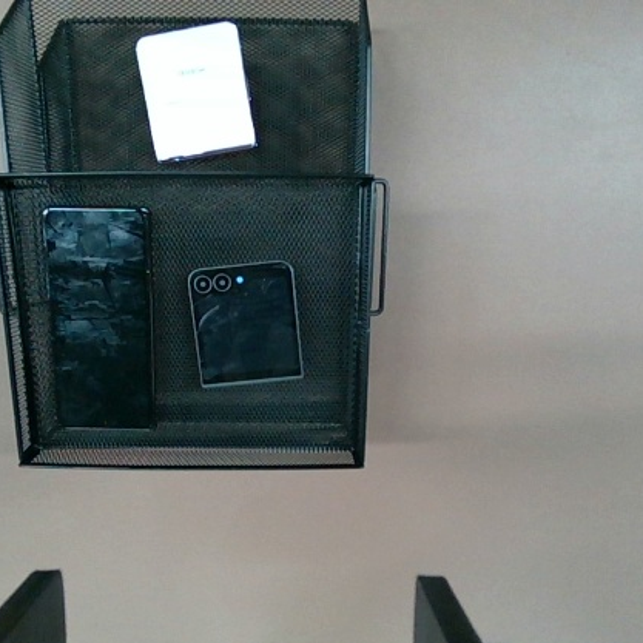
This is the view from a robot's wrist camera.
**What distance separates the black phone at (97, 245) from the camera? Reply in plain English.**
In camera coordinates, the black phone at (97, 245) has a depth of 15.8 in.

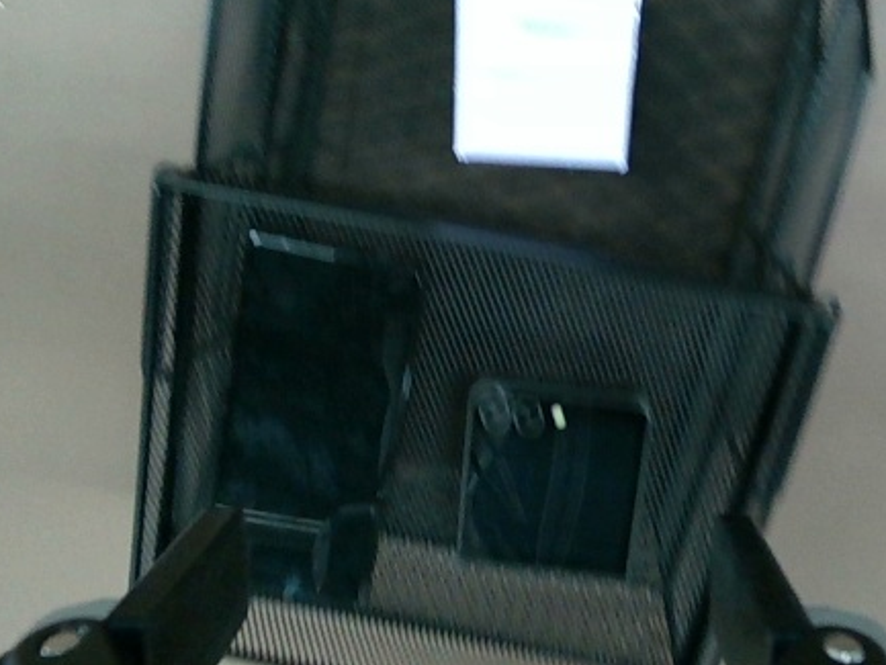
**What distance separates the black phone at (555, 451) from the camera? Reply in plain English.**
In camera coordinates, the black phone at (555, 451) has a depth of 12.2 in.

